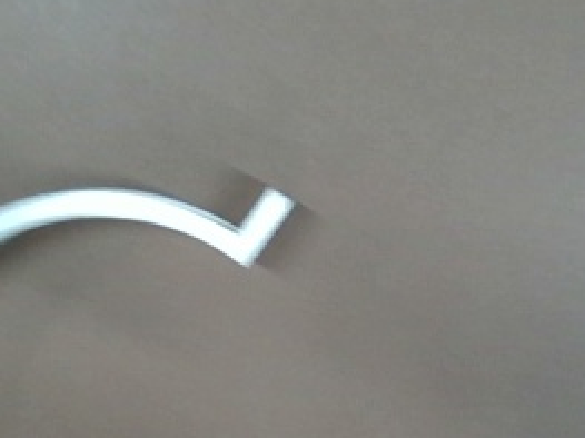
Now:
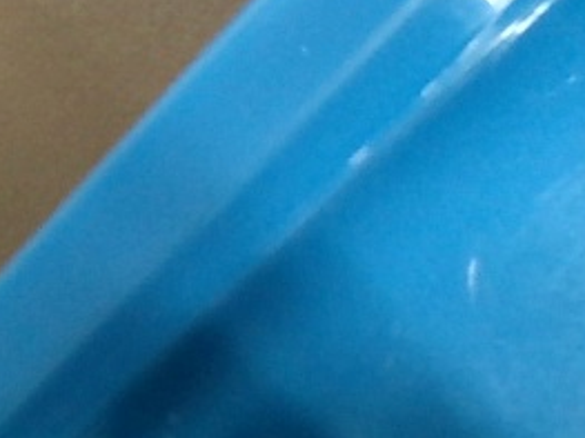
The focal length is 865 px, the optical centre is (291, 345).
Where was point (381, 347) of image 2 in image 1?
out of view
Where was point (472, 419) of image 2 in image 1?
out of view
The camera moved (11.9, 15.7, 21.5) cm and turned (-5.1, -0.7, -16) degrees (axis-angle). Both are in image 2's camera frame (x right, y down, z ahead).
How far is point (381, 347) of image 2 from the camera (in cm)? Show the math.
In image 1: out of view, so can't triangulate
Depth ≈ 13.3 cm
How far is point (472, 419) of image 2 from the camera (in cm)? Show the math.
In image 1: out of view, so can't triangulate
Depth ≈ 13.6 cm
